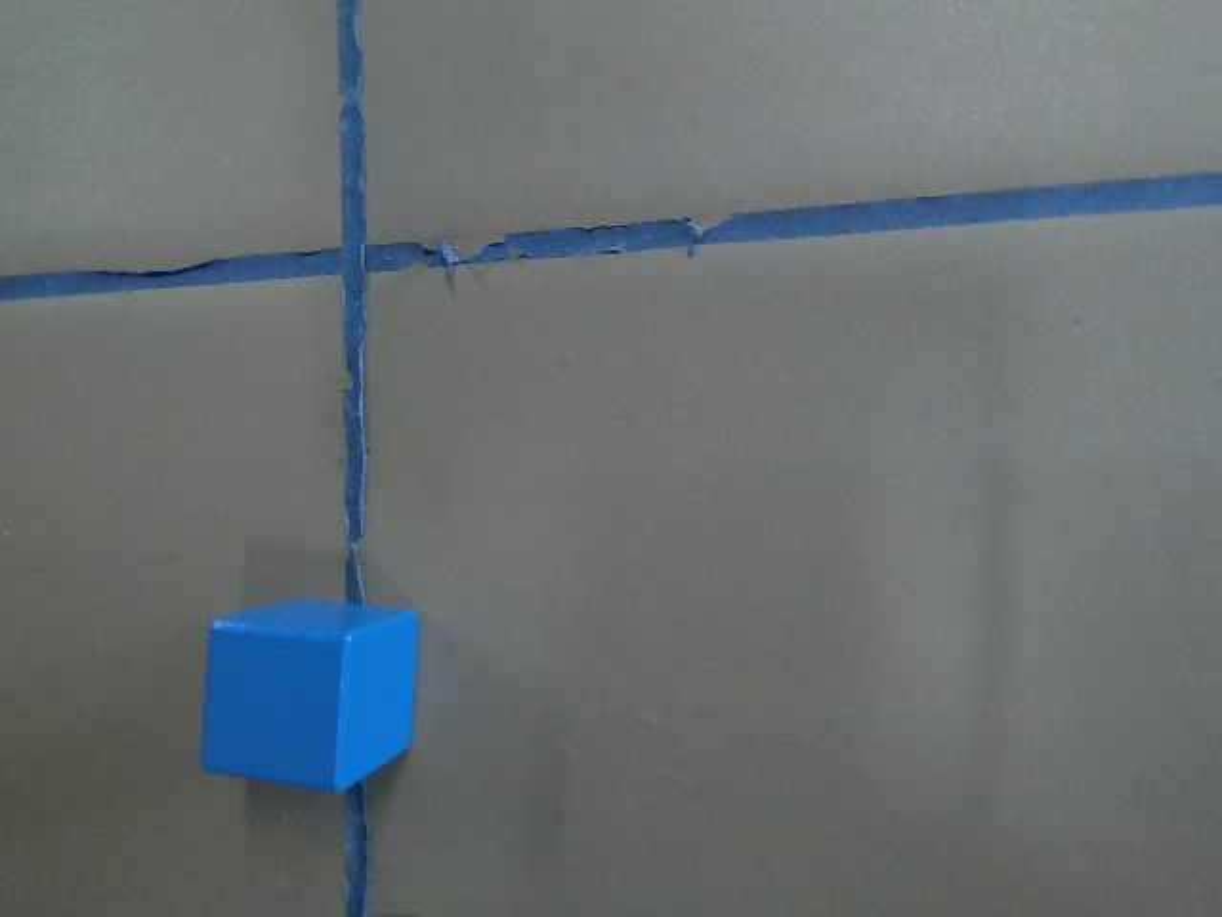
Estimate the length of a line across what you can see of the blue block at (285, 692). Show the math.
Physical size ≈ 6.7 cm
Edges: (207, 687), (413, 701)
Apparent size = √((413 - 207)² + (701 - 687)²) = 206 px
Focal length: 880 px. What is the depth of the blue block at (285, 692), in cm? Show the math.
Distance from the camera = focal length · physical size / apparent size = 880 · 6.7 / 206 = 28.6 cm
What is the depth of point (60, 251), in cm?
35.6
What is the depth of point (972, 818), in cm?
27.7
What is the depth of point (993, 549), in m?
0.278
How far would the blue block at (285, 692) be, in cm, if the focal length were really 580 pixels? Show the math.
Distance from the camera = focal length · physical size / apparent size = 580 · 6.7 / 206 = 18.9 cm
